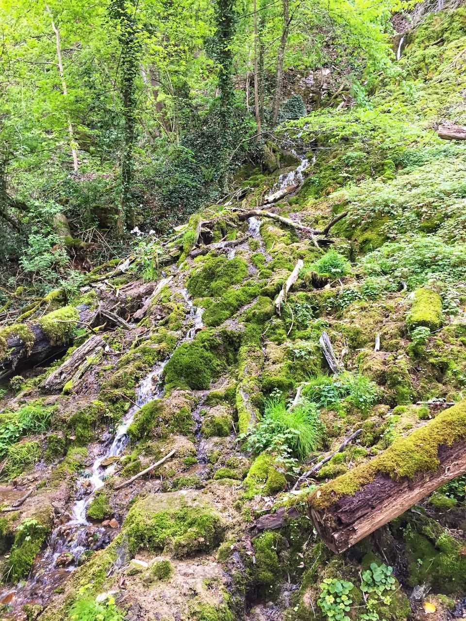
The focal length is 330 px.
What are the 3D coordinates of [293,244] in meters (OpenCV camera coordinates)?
(1.52, -1.65, 8.29)

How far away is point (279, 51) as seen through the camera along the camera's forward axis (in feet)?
42.4

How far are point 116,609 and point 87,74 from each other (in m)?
15.6

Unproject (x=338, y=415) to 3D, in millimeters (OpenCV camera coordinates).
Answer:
(1260, 1248, 3977)

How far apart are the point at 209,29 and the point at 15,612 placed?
687 inches

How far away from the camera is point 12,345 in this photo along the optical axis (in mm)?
6891

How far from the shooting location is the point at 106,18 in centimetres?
1126

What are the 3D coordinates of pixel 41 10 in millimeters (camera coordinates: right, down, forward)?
(-6959, -10883, 12078)

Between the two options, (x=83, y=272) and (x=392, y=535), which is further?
(x=83, y=272)

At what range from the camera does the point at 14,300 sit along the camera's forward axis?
942 centimetres

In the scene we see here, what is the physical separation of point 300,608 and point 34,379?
257 inches

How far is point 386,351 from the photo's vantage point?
4457 mm

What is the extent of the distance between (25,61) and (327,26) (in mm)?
10891

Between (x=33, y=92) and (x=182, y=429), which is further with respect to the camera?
(x=33, y=92)

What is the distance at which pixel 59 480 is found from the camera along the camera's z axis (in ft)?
15.8

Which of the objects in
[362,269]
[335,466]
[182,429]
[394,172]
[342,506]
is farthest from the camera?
[394,172]

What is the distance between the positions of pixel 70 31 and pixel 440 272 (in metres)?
15.8

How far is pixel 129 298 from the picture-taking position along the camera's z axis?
8.68m

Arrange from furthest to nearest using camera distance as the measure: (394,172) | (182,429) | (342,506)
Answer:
(394,172) → (182,429) → (342,506)

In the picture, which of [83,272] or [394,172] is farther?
[83,272]

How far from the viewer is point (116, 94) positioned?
1300cm

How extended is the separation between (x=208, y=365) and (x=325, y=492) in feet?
11.4

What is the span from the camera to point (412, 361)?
13.4 ft
